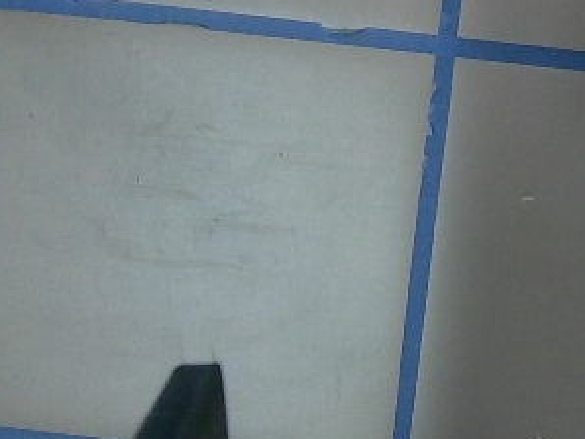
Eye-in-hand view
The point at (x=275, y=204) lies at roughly 48.4 centimetres from the camera.
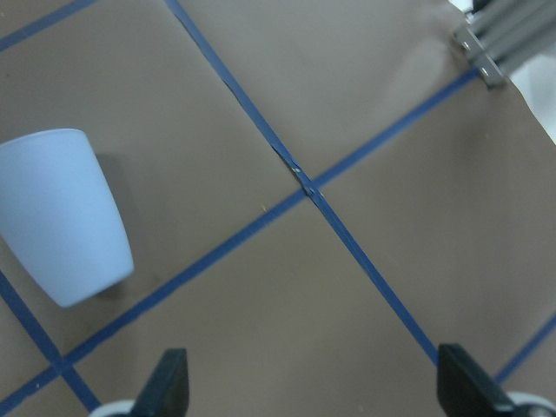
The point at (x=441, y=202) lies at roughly 37.2 centimetres from the camera.
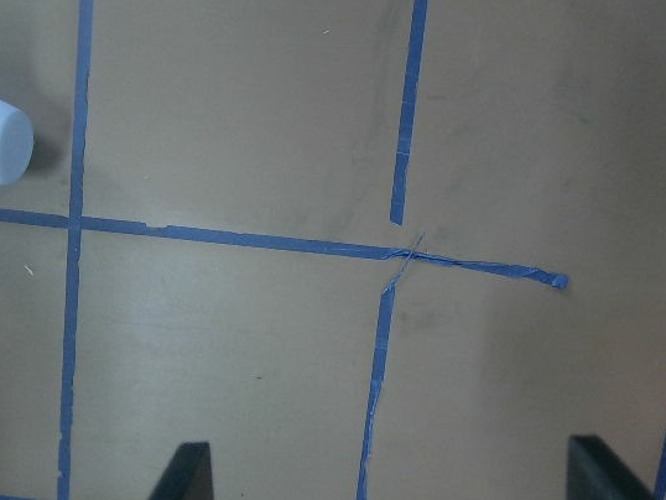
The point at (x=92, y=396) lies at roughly 45.9 centimetres from the camera.
